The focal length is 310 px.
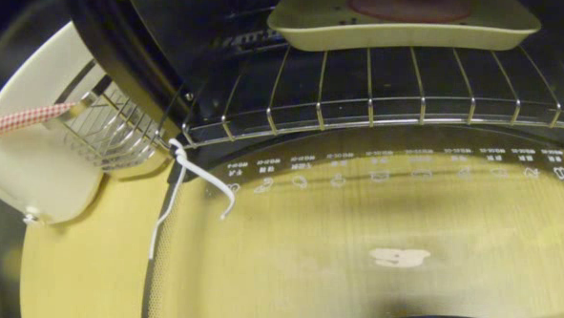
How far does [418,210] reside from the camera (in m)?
0.153

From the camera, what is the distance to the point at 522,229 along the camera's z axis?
125 millimetres

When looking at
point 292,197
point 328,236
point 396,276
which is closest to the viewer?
point 396,276

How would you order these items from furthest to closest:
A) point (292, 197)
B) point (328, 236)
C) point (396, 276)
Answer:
point (292, 197) > point (328, 236) > point (396, 276)

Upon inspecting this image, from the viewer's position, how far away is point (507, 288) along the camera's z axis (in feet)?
0.358

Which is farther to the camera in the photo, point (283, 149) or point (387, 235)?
point (283, 149)

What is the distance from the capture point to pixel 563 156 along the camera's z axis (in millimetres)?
141

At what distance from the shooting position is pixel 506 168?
0.150 meters

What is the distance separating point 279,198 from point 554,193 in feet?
0.571

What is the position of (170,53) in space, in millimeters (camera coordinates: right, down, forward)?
(-70, -71, 162)

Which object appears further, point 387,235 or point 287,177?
point 287,177

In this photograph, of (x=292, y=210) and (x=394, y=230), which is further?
(x=292, y=210)

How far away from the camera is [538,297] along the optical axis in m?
0.099

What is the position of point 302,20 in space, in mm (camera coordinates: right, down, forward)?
(4, -102, 182)

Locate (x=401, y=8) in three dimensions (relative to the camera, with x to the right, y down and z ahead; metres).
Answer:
(0.064, -0.118, 0.170)

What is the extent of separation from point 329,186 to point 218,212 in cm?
7.6

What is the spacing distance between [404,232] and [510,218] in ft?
0.210

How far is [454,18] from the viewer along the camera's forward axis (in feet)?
0.512

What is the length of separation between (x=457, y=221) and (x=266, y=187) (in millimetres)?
118

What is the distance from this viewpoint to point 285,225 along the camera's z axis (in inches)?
6.87

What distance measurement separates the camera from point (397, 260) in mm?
141

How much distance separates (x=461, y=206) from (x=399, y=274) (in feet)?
0.188

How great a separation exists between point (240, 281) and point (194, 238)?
0.160 ft
